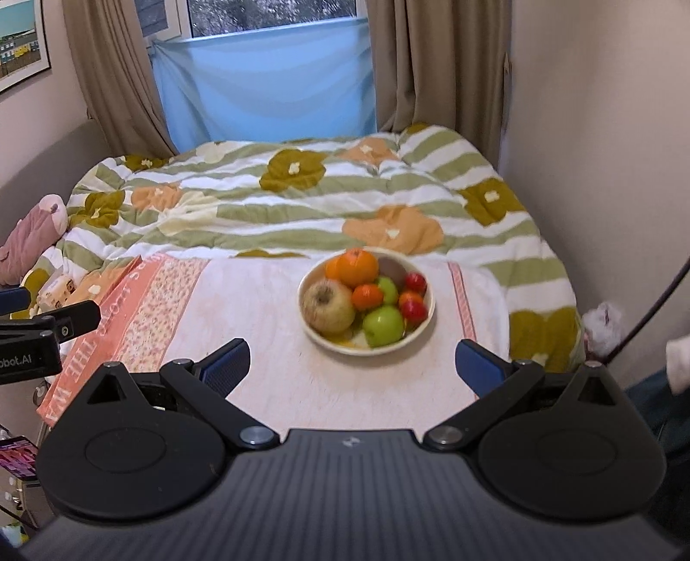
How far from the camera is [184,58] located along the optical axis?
1.249 metres

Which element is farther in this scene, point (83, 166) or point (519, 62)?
point (83, 166)

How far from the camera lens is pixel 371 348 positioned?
0.423 metres

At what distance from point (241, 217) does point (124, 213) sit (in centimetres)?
53.0

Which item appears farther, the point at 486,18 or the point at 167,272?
the point at 486,18

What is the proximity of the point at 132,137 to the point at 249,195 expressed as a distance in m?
0.998

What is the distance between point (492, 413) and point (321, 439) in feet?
0.128

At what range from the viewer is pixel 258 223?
0.975 m

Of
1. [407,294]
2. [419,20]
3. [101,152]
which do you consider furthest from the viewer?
[101,152]

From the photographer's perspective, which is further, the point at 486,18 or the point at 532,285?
the point at 486,18

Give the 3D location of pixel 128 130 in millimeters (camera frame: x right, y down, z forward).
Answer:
(-1201, -744, 1329)

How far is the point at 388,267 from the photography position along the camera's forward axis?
0.492 metres

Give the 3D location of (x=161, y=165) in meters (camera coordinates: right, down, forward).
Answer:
(-0.974, -0.527, 1.403)

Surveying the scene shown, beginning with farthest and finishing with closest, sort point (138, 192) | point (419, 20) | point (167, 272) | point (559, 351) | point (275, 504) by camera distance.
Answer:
point (138, 192)
point (419, 20)
point (559, 351)
point (167, 272)
point (275, 504)

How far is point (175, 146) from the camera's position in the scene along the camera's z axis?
59.98 inches

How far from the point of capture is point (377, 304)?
40.9cm

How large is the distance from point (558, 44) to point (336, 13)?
3.299 ft

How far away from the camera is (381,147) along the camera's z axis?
1277mm

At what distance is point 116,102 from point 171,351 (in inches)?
61.97

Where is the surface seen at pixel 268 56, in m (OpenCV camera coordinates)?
(-0.396, -1.037, 1.298)

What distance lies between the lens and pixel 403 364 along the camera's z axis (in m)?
0.412

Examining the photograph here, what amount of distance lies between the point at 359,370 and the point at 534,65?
4.183 feet

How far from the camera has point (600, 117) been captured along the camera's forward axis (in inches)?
25.55
